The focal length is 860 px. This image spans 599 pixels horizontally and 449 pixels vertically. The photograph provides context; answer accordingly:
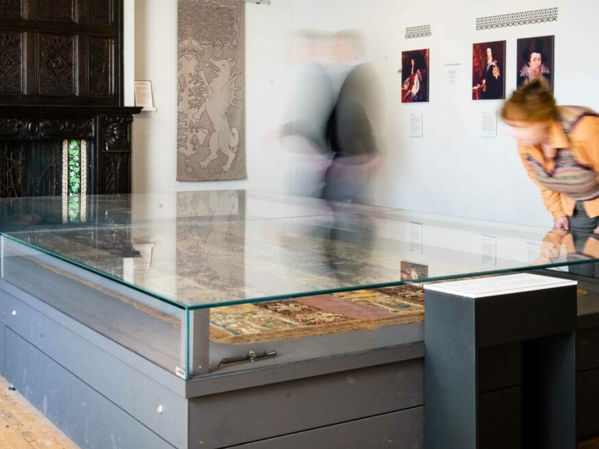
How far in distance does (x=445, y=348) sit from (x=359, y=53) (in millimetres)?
5564

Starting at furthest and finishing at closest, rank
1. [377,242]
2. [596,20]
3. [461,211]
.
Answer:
1. [461,211]
2. [596,20]
3. [377,242]

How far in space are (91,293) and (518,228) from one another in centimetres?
170

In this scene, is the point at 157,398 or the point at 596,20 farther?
the point at 596,20

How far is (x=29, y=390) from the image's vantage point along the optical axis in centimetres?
314

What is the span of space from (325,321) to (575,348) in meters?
0.72

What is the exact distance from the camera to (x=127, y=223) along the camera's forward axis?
138 inches

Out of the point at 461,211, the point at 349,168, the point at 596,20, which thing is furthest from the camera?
the point at 349,168

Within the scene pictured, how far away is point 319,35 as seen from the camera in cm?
803

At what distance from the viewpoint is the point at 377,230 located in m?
3.34

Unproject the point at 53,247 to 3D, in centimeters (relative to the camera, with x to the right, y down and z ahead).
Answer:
(-79, 7, 277)

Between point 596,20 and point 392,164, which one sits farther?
point 392,164

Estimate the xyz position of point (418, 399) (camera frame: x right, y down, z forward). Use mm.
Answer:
(332, 489, 2397)

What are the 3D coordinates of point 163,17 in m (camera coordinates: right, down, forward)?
(-1.21, -1.84, 7.65)

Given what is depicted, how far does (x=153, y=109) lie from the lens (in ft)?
24.8

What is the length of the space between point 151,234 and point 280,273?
99 centimetres

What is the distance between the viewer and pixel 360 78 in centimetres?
755

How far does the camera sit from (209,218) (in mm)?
3735

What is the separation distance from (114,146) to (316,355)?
5.07 meters

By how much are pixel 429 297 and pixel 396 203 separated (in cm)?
499

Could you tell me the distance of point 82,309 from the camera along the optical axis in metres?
2.65

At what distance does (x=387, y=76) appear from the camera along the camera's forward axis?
725cm

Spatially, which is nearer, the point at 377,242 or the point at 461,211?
the point at 377,242
